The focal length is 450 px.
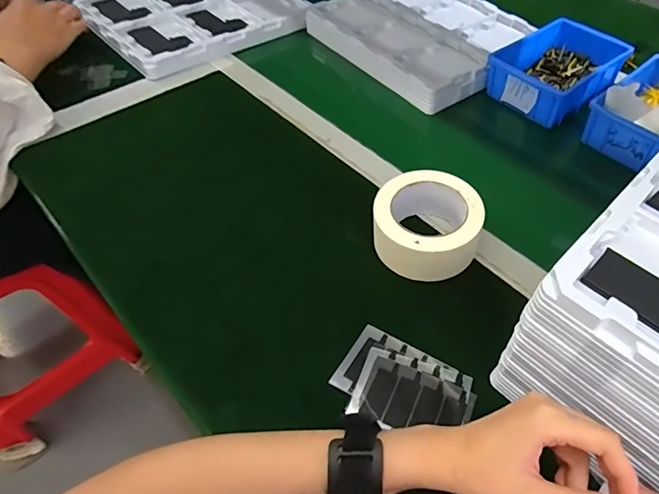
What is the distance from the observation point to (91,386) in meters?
1.21

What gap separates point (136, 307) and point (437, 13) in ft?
2.18

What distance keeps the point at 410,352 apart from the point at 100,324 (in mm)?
893

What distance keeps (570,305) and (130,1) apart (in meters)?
0.91

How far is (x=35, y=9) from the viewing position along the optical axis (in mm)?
731

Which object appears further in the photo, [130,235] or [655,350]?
[130,235]

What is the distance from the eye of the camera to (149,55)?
0.72 metres

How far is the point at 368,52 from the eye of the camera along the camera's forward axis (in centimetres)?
67.1

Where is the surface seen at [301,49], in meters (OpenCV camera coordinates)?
(-0.042, -0.348, 0.811)

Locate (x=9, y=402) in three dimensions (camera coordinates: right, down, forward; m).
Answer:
(-0.639, 0.319, 1.045)

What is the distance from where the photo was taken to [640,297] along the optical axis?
29.8 cm

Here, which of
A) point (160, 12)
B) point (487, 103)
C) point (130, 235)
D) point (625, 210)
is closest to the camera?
point (625, 210)

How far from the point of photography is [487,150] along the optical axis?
0.71 m

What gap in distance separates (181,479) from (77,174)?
439 mm

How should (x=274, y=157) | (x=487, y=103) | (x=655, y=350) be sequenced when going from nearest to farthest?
1. (x=655, y=350)
2. (x=274, y=157)
3. (x=487, y=103)

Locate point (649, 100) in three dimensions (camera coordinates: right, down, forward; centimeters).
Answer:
(45.1, -20.8, 56.8)

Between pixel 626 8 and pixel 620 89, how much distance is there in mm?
473

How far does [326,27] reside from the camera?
2.469ft

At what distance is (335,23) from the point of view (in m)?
0.74

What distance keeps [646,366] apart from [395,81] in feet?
1.70

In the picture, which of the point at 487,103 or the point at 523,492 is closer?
the point at 523,492

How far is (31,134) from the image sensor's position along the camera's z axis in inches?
25.21

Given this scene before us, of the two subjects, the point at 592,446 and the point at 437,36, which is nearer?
the point at 592,446
